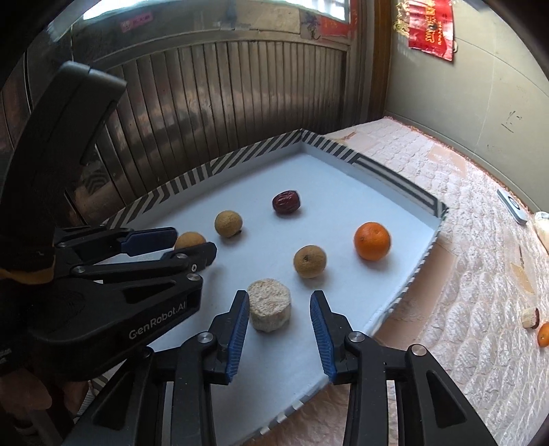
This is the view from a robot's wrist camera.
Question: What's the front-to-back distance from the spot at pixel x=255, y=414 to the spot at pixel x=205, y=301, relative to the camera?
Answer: about 5.1 centimeters

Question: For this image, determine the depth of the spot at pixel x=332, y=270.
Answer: about 16.3 centimeters

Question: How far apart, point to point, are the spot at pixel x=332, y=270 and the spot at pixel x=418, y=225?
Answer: about 12.0 centimeters

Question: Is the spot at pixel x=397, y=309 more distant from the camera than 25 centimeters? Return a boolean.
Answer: false

